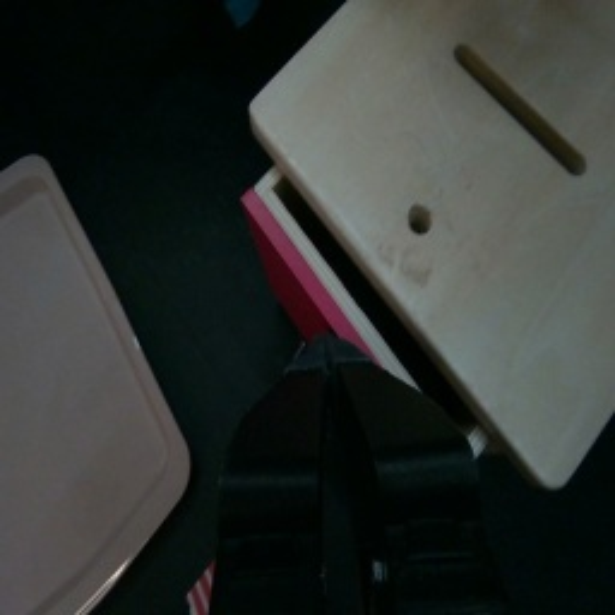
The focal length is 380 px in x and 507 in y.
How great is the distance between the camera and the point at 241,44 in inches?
11.15

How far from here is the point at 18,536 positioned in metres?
0.207

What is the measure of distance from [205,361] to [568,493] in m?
0.204

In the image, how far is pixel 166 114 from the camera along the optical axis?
0.271 metres

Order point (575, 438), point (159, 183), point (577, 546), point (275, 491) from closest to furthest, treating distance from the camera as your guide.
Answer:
1. point (275, 491)
2. point (575, 438)
3. point (577, 546)
4. point (159, 183)

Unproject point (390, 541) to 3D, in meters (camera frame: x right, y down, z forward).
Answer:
(0.016, 0.034, 0.072)

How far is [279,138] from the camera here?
143 millimetres

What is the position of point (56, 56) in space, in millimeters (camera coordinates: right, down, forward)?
(-199, -147, 293)

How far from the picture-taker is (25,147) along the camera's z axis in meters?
0.273

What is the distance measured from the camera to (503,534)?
191 millimetres

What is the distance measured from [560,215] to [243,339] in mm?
163

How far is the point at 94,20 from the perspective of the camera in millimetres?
301

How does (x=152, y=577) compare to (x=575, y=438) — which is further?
(x=152, y=577)

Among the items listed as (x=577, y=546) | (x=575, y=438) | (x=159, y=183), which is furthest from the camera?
(x=159, y=183)

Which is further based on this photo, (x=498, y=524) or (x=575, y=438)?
(x=498, y=524)

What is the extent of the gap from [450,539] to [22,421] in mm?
250

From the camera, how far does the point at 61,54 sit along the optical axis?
11.57 inches

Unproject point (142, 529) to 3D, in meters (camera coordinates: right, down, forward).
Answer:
(-0.088, 0.089, 0.199)

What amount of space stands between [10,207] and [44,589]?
185mm

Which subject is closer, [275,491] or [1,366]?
[275,491]

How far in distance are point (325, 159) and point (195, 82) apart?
0.184m

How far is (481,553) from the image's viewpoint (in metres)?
0.070

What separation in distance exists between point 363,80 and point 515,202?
0.217 feet
